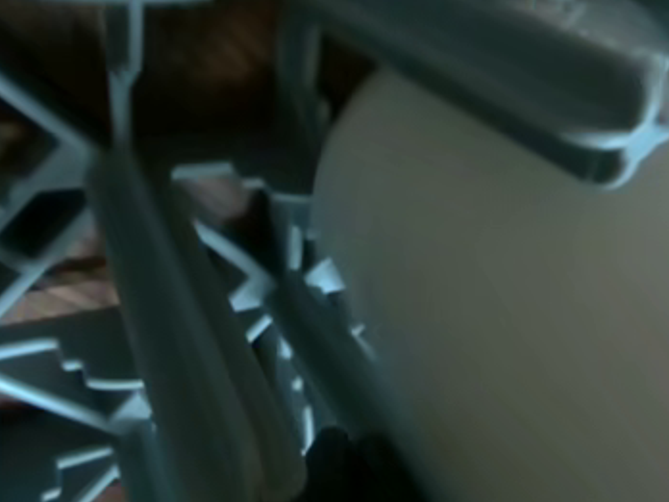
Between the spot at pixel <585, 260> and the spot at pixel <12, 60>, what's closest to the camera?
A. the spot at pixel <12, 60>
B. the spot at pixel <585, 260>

B. the spot at pixel <585, 260>

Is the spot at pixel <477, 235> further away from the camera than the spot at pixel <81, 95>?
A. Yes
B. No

B. No

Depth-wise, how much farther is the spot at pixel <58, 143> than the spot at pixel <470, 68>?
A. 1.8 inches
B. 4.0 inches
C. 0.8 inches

C. 0.8 inches

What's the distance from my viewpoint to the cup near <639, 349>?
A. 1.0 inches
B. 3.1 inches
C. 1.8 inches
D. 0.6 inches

B. 3.1 inches

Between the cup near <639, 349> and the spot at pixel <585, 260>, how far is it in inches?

0.5 inches.

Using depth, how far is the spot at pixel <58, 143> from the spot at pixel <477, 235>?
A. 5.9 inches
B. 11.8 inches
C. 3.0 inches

C. 3.0 inches

